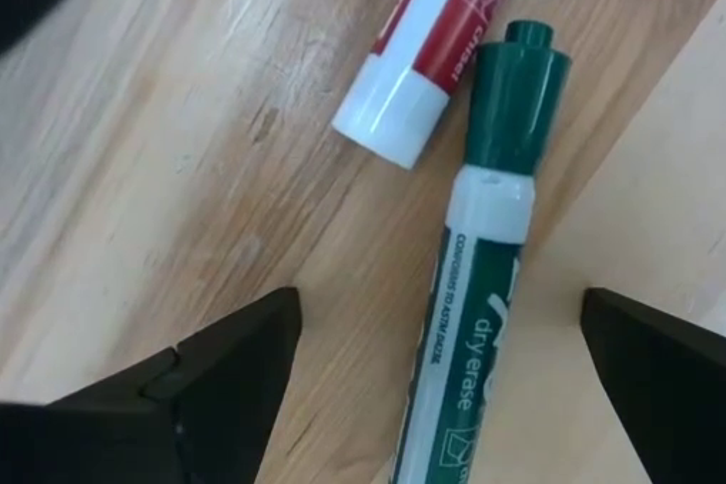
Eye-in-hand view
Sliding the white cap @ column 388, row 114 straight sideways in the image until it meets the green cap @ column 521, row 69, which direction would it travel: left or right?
right
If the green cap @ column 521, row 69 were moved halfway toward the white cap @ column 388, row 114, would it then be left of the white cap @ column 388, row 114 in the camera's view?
no
